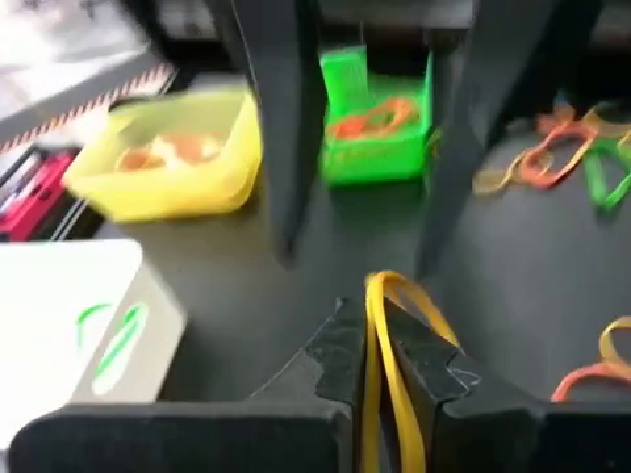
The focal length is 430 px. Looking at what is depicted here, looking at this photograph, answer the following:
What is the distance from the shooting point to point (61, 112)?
112.43 inches

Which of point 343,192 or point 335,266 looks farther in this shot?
point 343,192

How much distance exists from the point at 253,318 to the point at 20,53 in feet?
15.52

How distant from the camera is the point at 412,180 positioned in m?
0.38

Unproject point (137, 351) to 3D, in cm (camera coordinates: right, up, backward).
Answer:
(-12.3, -7.9, -29.6)

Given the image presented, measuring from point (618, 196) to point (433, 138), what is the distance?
0.16m

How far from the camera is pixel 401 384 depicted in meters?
0.07

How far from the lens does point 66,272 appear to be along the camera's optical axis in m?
0.35

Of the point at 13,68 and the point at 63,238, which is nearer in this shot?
the point at 63,238

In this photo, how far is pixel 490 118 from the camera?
104 mm

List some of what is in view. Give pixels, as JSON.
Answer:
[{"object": "yellow rubber band", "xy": [380, 344]}]

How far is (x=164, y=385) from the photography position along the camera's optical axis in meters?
0.32

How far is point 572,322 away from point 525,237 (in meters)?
0.07

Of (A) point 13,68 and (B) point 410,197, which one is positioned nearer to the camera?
(B) point 410,197

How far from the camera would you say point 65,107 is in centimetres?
290.4

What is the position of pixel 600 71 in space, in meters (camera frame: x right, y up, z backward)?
(0.093, 0.054, -0.136)

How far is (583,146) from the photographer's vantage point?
1.142ft

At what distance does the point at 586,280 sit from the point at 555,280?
0.063 feet
